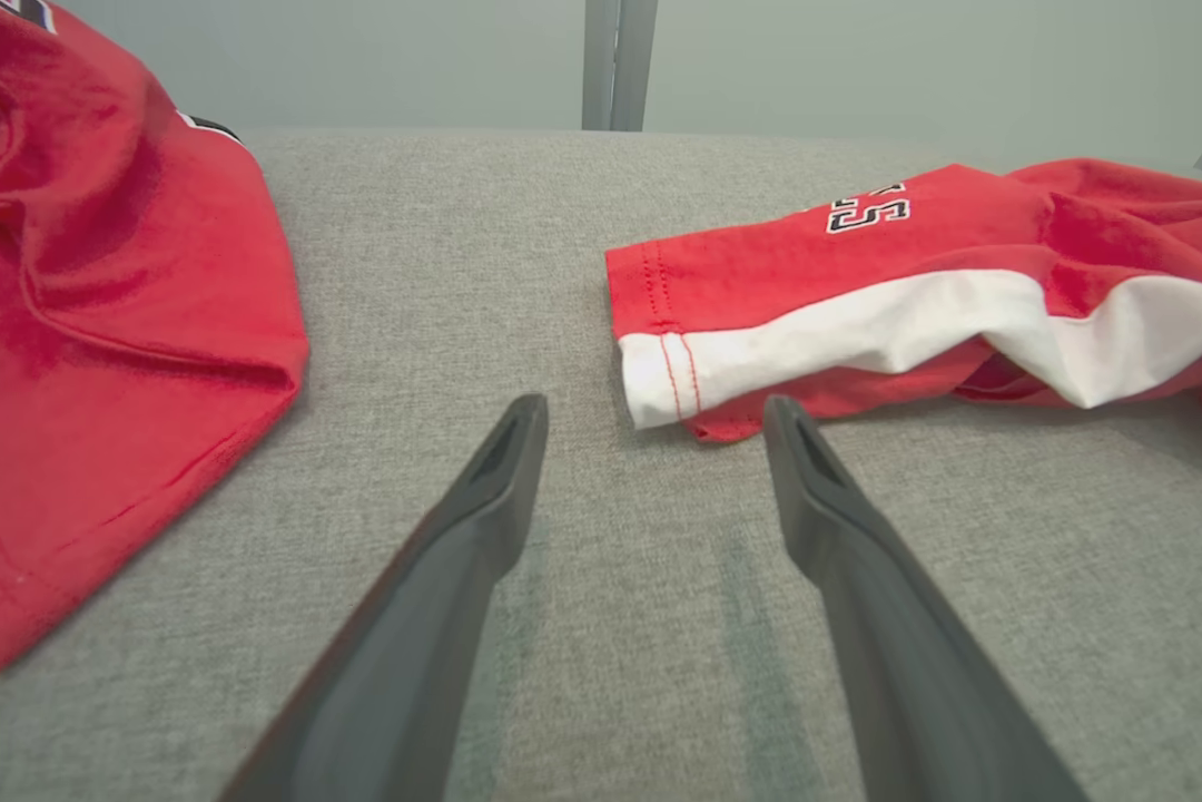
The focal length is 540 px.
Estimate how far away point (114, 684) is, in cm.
9.5
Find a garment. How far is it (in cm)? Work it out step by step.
Pixel: (1080, 282)
Opposite edges: (977, 400), (980, 171)
Apparent size = √((980 − 977)² + (400 − 171)²) = 229 px
True size ≈ 7.5 cm
Depth = focal length × true size ÷ apparent size = 540 × 7.5 ÷ 229 = 17.7 cm
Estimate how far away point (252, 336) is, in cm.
14.1
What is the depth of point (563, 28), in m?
0.526
